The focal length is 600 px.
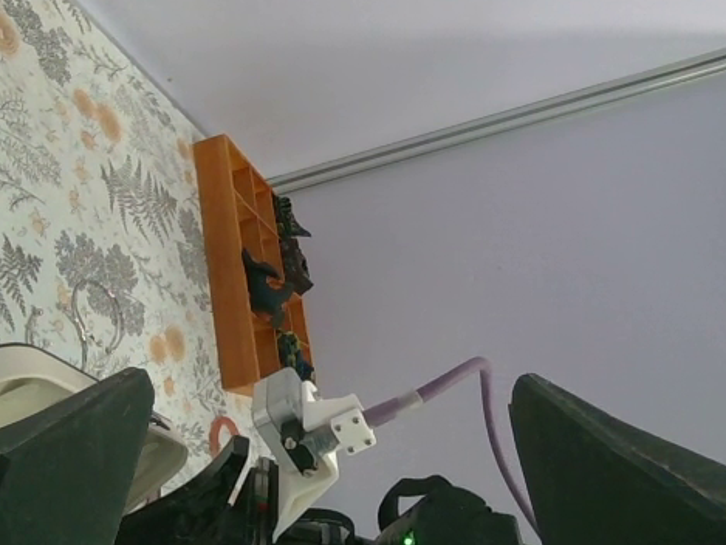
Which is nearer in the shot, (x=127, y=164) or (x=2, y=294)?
(x=2, y=294)

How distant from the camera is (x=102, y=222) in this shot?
0.557 metres

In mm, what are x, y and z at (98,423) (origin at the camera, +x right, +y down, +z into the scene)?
(-52, 30, 115)

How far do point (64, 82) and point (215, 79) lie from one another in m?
0.303

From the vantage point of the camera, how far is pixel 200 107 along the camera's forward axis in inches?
34.60

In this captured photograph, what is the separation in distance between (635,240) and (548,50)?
0.334 metres

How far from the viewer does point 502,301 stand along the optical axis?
40.28 inches

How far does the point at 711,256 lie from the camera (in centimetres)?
96.7

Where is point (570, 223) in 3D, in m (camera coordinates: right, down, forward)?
(0.347, -0.081, 1.030)

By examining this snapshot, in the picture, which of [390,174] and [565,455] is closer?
[565,455]

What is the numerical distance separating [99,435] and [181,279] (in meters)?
0.596

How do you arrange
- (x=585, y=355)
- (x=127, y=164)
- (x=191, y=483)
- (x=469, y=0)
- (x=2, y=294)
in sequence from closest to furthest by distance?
(x=191, y=483) < (x=2, y=294) < (x=127, y=164) < (x=469, y=0) < (x=585, y=355)

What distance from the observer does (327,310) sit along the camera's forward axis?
1076 mm

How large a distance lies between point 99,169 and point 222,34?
273 mm

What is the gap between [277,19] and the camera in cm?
74.8

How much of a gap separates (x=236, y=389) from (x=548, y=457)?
65.0 centimetres

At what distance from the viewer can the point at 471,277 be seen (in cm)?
104.3

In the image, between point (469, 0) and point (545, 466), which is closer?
point (545, 466)

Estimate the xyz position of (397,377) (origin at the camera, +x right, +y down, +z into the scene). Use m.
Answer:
(0.057, 0.179, 1.025)

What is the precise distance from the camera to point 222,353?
736mm

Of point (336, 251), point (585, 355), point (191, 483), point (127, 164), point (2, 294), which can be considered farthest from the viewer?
point (336, 251)

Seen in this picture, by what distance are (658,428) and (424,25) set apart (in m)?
0.685

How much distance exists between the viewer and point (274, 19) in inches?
29.40
